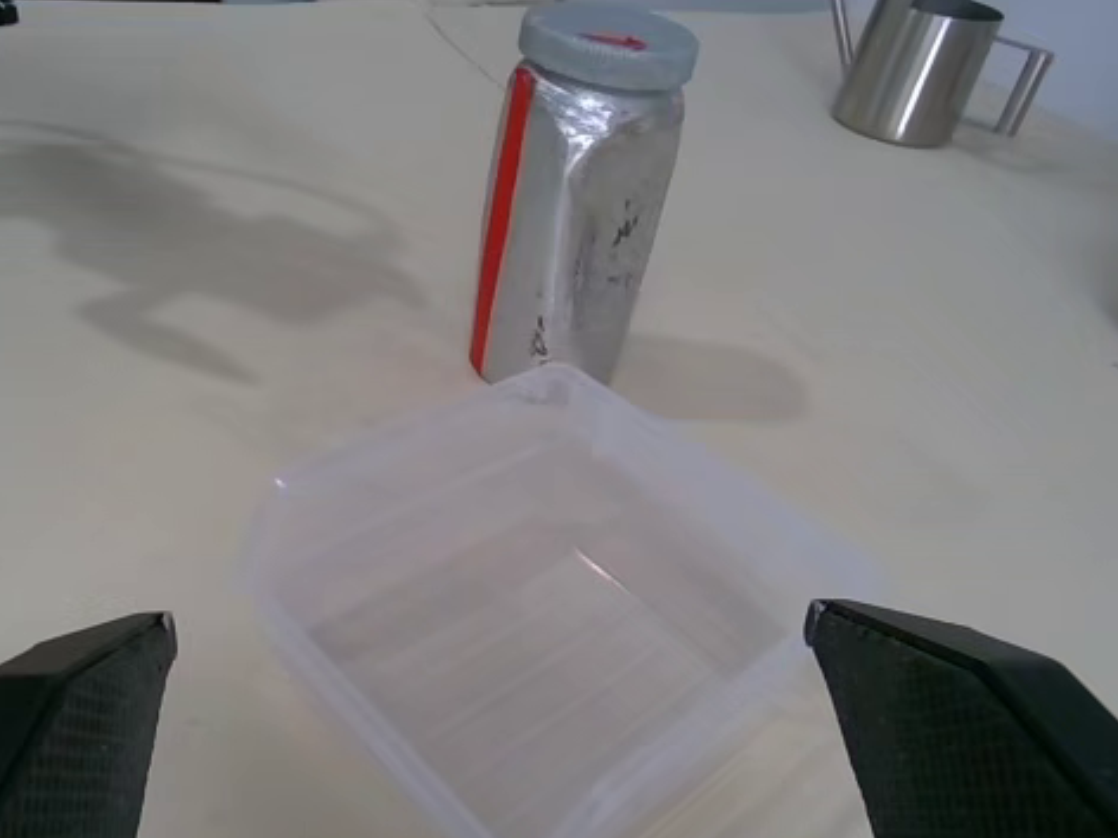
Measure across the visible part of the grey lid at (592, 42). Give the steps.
Real size ~ 4.8 cm
Opposite edges: (522, 33), (696, 57)
Size in pixels = sqrt((696 - 522)**2 + (57 - 33)**2) = 176 px
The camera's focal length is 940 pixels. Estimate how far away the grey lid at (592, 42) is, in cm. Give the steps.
Depth = focal length * real size / size in pixels = 940 * 4.8 / 176 = 25.6 cm
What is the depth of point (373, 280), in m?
0.368
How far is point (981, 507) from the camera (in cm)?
29.9
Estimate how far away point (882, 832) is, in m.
0.089
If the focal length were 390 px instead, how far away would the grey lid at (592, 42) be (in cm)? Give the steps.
Depth = focal length * real size / size in pixels = 390 * 4.8 / 176 = 10.6 cm
